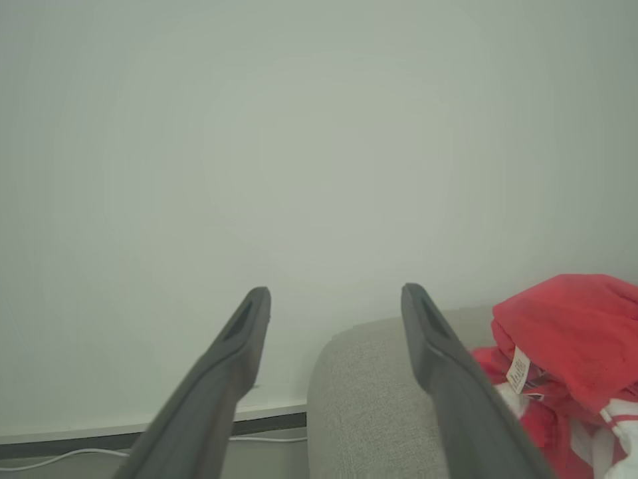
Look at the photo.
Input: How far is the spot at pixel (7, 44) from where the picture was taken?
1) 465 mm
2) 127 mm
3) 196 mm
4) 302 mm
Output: 1
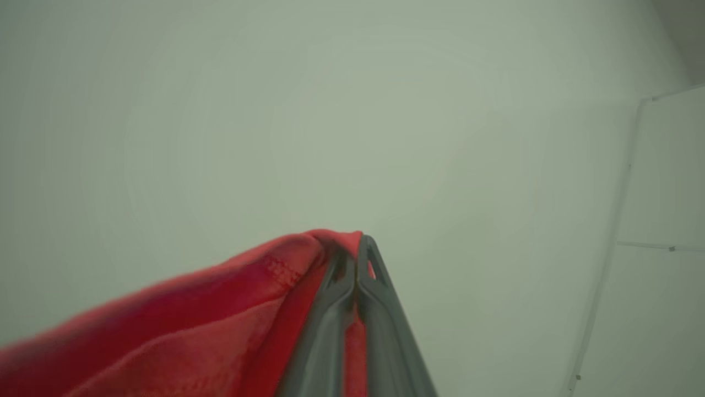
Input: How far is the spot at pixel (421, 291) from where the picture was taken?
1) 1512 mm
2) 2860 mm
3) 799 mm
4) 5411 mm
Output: 3
